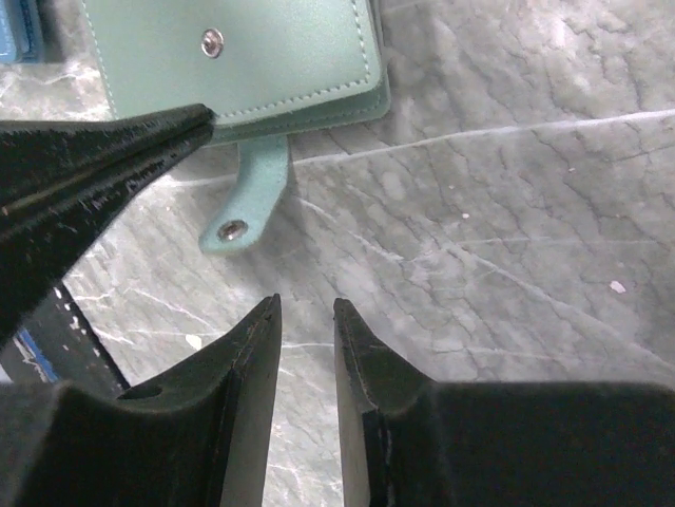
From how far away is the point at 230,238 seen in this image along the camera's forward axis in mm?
159

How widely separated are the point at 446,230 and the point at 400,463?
114 mm

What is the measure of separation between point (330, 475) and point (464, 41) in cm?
19.5

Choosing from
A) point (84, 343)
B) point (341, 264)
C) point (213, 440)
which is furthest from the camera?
point (84, 343)

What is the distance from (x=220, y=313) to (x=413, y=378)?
147 mm

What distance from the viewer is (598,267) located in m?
0.14

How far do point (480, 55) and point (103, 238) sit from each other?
193 mm

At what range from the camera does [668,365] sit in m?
0.14

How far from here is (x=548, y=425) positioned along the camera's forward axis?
0.104 ft

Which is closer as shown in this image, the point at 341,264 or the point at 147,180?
the point at 147,180

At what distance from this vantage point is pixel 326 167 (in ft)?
0.53

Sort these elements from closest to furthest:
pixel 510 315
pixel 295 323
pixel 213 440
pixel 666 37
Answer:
pixel 213 440
pixel 666 37
pixel 510 315
pixel 295 323

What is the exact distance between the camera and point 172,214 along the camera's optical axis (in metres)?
0.20

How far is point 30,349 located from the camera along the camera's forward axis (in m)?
0.29

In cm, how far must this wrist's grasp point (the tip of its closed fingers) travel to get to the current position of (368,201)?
4.4

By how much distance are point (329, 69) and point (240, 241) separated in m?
0.06

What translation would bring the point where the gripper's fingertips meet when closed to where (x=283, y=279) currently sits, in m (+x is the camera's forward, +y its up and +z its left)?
(0.040, 0.007, 0.012)

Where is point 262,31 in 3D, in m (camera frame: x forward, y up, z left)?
(0.134, 0.066, 0.022)

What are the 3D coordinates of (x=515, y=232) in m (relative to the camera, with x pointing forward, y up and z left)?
(0.144, 0.006, -0.055)

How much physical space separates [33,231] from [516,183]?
0.13 metres

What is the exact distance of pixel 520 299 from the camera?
151 mm

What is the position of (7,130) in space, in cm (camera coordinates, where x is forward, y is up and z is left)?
(8.7, 2.4, 6.5)

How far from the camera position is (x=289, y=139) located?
0.541ft

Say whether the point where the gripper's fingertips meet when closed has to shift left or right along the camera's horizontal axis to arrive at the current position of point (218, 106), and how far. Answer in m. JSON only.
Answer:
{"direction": "left", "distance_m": 0.028}

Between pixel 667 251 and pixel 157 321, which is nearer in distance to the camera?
pixel 667 251

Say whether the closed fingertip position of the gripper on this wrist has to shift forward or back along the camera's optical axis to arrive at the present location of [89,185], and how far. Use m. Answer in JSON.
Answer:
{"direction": "back", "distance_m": 0.046}

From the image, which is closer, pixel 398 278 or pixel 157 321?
pixel 398 278
